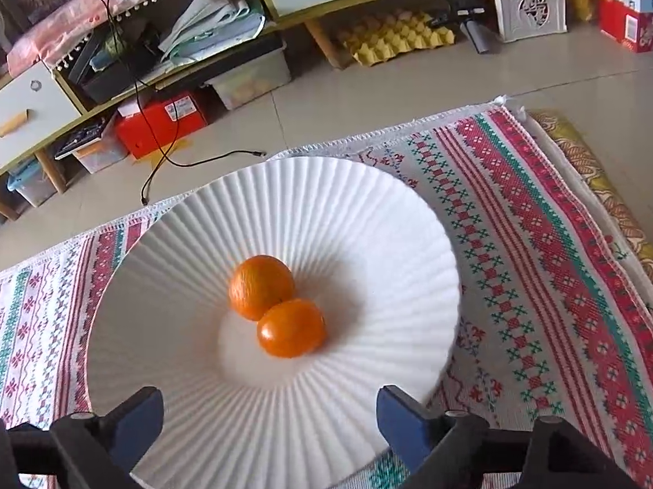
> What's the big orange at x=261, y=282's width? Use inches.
Roughly 1.5 inches.
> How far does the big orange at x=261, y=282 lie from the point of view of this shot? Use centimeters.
Roughly 22.9 centimeters.
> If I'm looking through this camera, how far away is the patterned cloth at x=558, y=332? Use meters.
Roughly 0.184 meters.
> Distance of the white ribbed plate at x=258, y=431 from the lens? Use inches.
Roughly 8.0 inches.
